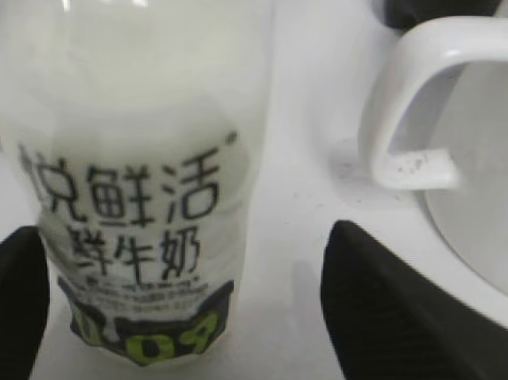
Query: Along the gripper's forward direction, how far do the fingertips have left to the white mug at pixel x=478, y=190?
(1) 1.7 inches
(2) 3.1 inches
Result: 1
Query: Is the white mug at pixel x=478, y=190 positioned to the left or right of the gripper in this frame?
(1) left
(2) right
Result: 2
